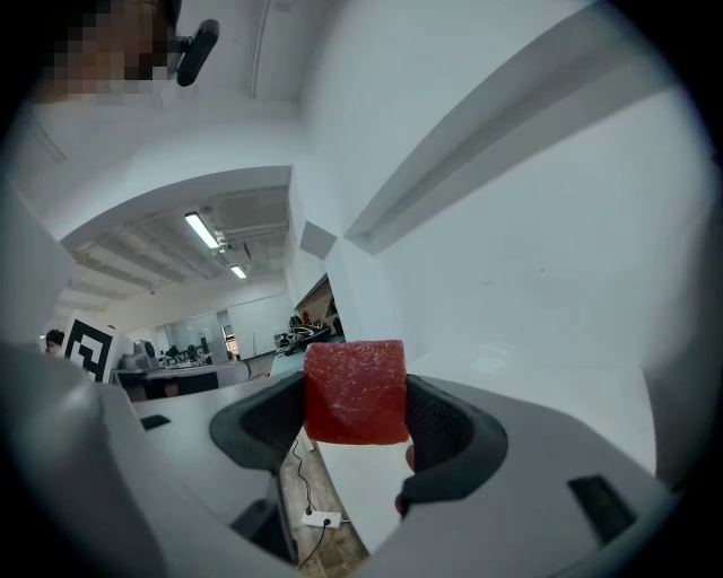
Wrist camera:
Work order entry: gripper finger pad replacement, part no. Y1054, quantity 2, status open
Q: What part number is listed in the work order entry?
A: Y1054
Q: Please determine whether pixel (399,311) is closer to the camera than pixel (218,300). Answer yes or no.
A: Yes.
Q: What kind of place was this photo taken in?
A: An indoor lab or office
Q: Ranking the meat at (355,384) and pixel (491,311) by distance from the camera, which comes out farther?
A: pixel (491,311)
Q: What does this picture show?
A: A gripper with two dark fingers holds a red, meat-like block in a white-walled room, with a cluttered workspace in the background.
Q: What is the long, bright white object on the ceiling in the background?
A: It is a ceiling light.
Q: How far does the camera sit from pixel (303,242) (cm)? Number only.
A: 111.5
